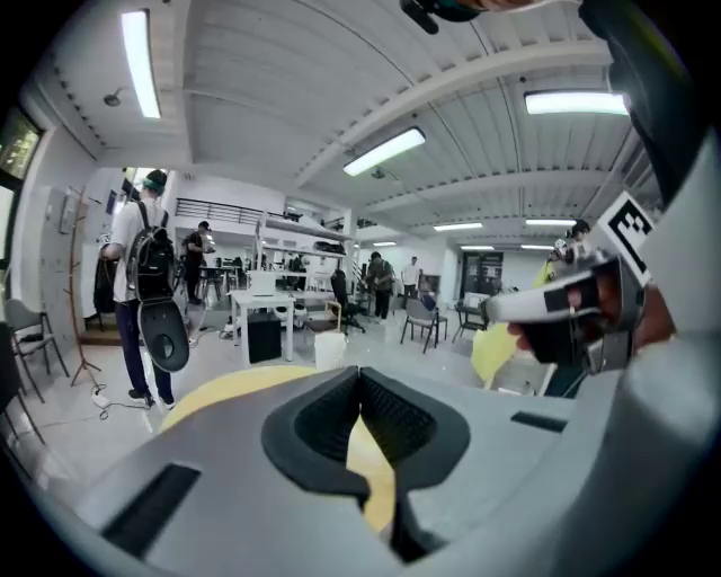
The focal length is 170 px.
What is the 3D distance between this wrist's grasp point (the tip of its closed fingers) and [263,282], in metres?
1.928

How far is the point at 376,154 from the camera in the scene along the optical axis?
5.586 ft

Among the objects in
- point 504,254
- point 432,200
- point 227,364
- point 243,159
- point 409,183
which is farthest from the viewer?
point 504,254

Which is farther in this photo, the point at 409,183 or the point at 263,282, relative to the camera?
the point at 409,183

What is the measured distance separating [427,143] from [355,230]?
254.6cm

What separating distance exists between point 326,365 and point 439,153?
2819 millimetres

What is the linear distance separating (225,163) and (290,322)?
281.8cm

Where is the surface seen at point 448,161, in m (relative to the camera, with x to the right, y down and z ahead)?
(1.330, -1.852, 2.035)

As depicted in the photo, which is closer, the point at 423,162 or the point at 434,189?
the point at 423,162

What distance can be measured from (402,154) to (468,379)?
309.4 cm

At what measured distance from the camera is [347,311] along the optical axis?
291.7 cm

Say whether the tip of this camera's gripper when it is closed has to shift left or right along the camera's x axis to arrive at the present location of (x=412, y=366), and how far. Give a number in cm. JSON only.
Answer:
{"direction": "right", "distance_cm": 65.6}

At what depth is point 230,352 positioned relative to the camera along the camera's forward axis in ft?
5.827

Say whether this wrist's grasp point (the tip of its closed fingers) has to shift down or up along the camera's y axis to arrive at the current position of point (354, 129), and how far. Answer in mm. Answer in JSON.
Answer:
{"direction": "up", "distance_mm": 1877}

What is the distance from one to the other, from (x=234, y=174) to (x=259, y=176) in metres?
0.437

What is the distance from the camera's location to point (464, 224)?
367.9 cm

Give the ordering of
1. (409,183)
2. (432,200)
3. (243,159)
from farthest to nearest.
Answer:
(432,200), (409,183), (243,159)

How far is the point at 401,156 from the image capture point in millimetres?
2106

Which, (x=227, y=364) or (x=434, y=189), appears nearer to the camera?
(x=227, y=364)

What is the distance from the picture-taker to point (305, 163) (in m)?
2.403

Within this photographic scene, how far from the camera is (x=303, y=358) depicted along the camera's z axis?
1.932 meters

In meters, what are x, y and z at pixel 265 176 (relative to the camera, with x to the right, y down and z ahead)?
(-1.694, -1.965, 2.516)

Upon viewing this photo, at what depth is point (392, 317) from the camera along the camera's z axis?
4.414m

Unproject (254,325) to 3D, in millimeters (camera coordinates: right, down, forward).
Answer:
(-1127, 423, 1622)

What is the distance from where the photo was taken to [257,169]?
2.382 m

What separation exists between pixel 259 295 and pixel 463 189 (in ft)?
11.683

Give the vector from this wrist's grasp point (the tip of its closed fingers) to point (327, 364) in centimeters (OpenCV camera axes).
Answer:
(-9.8, 16.5, 33.0)
